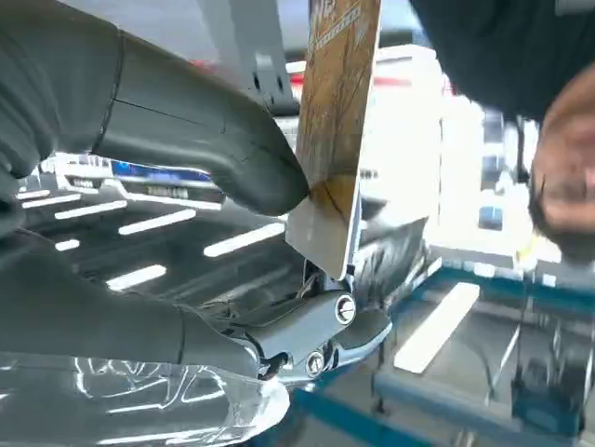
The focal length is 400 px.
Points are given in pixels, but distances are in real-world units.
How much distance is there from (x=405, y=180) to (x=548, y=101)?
5064mm

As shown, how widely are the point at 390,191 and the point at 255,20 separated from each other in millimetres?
4867

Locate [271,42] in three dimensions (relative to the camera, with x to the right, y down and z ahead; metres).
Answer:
(-0.081, -0.556, 1.235)

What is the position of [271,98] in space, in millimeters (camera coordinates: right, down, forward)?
(-80, -382, 1231)

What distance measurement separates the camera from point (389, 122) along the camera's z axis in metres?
5.580

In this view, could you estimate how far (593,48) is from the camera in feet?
2.186

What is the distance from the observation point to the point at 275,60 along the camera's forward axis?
49.09 inches

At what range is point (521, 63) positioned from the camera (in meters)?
0.695

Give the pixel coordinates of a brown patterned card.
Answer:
[337,121]

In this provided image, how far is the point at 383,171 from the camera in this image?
18.994 ft

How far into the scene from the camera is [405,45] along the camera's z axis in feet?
17.352

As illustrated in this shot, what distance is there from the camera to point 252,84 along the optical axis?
1.180 meters

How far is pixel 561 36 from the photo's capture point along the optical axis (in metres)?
0.665
